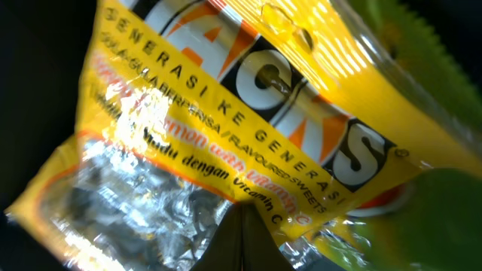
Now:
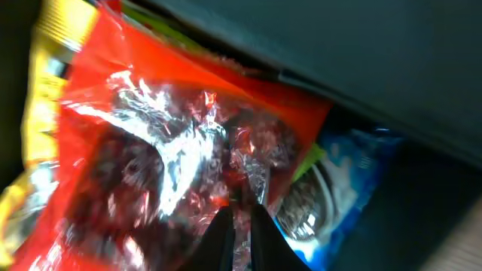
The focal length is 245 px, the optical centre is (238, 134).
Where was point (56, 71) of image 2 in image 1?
[130, 1]
